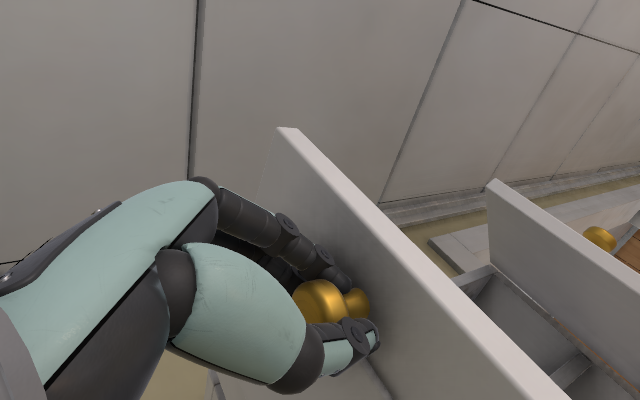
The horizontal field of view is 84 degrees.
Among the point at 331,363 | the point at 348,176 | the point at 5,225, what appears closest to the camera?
the point at 331,363

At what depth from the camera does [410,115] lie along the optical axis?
676mm

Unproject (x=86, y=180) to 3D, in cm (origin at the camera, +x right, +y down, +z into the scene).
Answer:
(-28.8, -2.4, 44.2)

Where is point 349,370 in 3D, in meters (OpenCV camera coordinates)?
(0.013, 0.075, 0.157)

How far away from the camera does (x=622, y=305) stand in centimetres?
32.7

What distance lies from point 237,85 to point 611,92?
3.891 feet

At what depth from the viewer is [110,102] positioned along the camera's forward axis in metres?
0.404

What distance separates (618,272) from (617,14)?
33.66 inches

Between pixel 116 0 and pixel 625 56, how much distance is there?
1.246 metres

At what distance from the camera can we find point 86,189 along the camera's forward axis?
44.9 cm

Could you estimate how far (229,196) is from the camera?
0.406ft

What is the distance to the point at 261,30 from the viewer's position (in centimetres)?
44.3

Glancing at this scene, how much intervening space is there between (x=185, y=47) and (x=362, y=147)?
0.349 meters

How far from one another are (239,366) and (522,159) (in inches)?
45.47

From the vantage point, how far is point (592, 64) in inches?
36.41

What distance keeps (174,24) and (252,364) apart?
41.2cm

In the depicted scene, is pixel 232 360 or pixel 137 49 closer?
pixel 232 360

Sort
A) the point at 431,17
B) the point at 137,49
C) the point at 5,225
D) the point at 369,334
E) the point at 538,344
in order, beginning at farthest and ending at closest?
the point at 431,17, the point at 538,344, the point at 5,225, the point at 137,49, the point at 369,334

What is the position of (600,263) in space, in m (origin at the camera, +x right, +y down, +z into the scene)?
(0.247, 0.056, 0.316)

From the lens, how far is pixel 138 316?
0.061m

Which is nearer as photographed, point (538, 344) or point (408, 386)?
point (408, 386)

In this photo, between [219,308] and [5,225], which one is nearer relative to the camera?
[219,308]

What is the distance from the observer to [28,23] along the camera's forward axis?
1.084 ft
